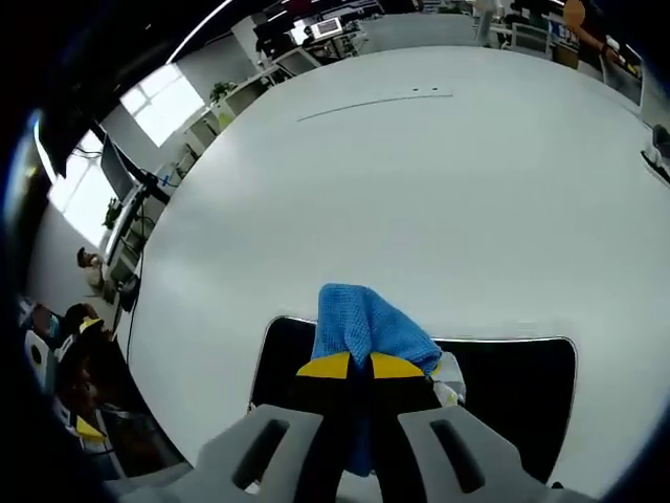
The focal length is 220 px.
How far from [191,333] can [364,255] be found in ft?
0.719

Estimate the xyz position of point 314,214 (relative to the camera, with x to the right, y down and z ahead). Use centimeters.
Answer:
(-3.2, -4.0, 21.4)

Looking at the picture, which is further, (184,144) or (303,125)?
(184,144)

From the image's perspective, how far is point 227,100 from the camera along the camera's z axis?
259.5 cm

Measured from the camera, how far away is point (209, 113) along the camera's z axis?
119.11 inches

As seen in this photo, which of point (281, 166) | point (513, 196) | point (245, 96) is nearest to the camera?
point (513, 196)

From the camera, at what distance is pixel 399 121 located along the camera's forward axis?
25.5cm

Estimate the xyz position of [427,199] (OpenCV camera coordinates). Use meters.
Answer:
(0.069, -0.047, 0.176)

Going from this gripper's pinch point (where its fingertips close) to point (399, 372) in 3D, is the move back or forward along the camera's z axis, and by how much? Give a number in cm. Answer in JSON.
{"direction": "back", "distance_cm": 4.6}

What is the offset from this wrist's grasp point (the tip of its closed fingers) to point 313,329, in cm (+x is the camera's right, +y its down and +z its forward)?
(-3.5, -0.2, 2.2)

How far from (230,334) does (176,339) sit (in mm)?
118

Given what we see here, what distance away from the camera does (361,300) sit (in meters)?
0.121

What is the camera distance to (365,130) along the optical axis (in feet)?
0.876

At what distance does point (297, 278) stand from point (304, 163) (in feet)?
0.547

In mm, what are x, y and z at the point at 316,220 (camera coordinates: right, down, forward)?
(-29, -32, 208)

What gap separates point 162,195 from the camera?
0.615 meters

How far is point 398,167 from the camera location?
0.681 feet

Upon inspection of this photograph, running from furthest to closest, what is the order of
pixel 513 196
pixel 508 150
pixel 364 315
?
pixel 508 150
pixel 513 196
pixel 364 315

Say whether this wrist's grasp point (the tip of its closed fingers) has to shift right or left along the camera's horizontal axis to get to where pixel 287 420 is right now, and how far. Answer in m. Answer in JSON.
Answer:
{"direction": "left", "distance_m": 0.030}

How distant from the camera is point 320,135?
0.301 m

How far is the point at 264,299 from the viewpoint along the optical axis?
184mm

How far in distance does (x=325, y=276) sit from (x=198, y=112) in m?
5.163

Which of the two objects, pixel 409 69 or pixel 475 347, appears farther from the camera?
pixel 409 69

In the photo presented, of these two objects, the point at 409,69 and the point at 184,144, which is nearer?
the point at 409,69

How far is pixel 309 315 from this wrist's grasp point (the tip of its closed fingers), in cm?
5.2

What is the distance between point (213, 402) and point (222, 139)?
0.734 metres

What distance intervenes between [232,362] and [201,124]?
5.018 metres
